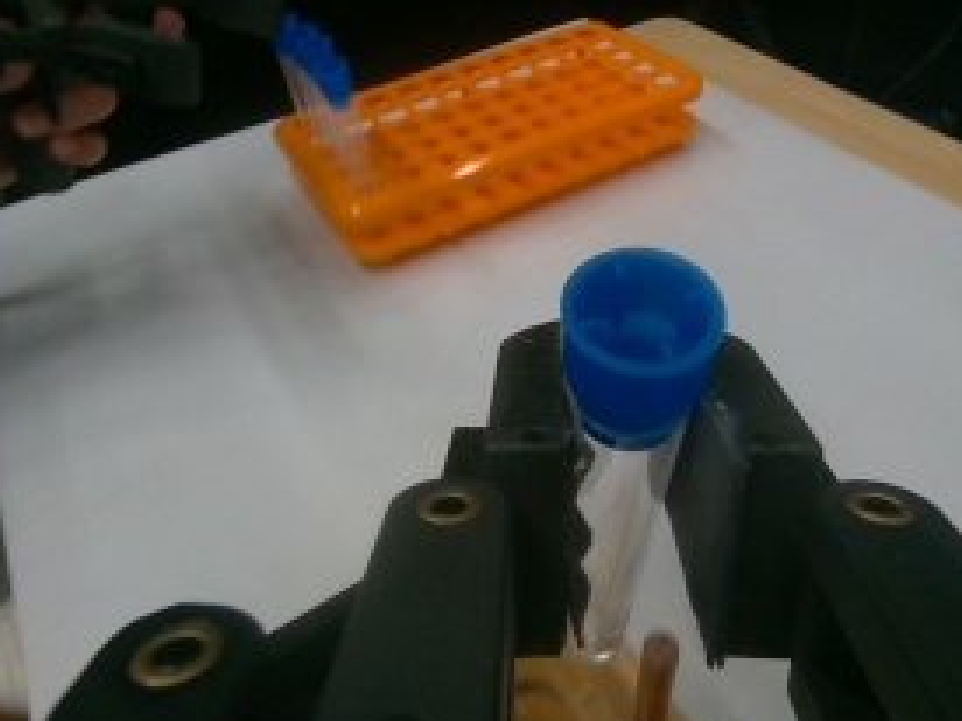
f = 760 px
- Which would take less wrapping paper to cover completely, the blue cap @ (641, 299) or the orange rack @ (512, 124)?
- The blue cap
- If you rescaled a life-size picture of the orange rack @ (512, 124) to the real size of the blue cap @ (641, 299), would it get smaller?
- Yes
